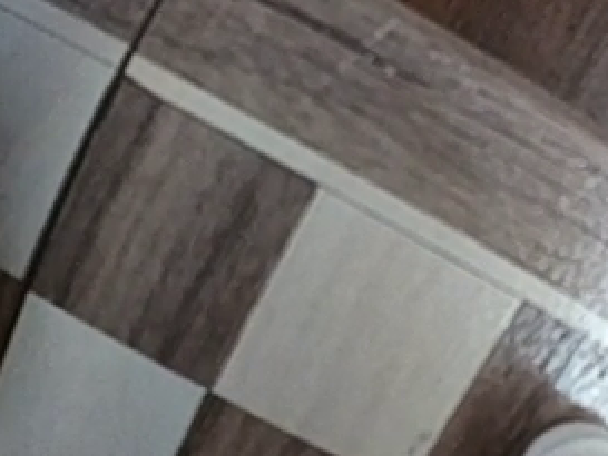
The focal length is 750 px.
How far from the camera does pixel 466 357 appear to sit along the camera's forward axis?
93 mm

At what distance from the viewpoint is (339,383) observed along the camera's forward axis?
95 mm

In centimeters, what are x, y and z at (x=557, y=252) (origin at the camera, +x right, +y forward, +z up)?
(3.2, 9.0, -0.3)

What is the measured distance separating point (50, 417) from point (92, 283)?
21 mm

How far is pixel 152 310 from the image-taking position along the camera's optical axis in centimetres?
9.7

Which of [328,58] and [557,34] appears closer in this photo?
[328,58]

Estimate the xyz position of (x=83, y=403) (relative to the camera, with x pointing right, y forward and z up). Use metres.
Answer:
(-0.031, 0.099, -0.023)

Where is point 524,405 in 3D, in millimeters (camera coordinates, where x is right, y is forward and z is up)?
(29, 93, -23)

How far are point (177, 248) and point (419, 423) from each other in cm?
3.9

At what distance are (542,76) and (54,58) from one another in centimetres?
7.2

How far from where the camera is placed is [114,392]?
0.324ft

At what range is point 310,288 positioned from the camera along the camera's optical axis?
0.309 ft

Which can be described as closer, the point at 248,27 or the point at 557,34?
the point at 248,27

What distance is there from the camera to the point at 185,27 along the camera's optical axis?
91 millimetres

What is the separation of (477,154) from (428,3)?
0.035m

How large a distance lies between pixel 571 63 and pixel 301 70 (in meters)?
0.047

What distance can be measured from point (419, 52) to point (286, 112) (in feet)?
0.058

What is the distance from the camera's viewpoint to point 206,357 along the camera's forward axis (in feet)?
0.317

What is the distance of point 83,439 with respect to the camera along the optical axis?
0.328 feet

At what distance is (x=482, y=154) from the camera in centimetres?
9.0
